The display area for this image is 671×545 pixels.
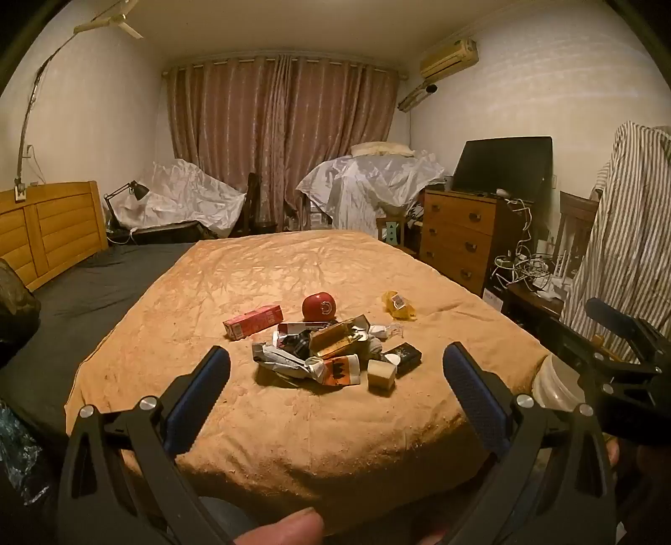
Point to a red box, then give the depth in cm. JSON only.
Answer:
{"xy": [253, 321], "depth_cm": 53.2}

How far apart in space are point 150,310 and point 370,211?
1.883m

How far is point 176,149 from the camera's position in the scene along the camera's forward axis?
2.117 meters

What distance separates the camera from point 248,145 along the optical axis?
91.72 inches

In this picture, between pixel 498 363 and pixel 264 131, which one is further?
pixel 264 131

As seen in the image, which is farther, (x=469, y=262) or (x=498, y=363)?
(x=469, y=262)

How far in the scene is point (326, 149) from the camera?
100.54 inches

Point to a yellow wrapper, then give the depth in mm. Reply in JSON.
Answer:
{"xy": [399, 306], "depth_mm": 600}

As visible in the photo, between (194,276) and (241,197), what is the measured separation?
151.4cm

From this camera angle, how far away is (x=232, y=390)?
1.246 ft

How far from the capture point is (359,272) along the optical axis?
3.018 feet

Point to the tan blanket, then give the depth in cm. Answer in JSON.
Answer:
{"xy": [252, 277], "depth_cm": 88.1}

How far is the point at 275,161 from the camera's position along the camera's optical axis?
7.917 ft

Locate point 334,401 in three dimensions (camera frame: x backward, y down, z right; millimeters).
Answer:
(-374, 199, -5)

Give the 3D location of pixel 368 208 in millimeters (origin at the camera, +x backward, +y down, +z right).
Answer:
(-2156, -582, 264)

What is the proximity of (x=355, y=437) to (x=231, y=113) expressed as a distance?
2914 mm

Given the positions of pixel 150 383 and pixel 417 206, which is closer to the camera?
pixel 150 383

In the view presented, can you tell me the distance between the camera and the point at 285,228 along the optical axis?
8.776ft

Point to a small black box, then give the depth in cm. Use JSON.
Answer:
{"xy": [403, 357], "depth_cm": 43.9}

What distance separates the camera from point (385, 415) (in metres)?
0.348

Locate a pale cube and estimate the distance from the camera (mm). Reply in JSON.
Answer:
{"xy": [382, 372], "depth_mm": 393}

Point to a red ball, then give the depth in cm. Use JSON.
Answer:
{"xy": [319, 307], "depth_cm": 56.4}

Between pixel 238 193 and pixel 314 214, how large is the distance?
823mm
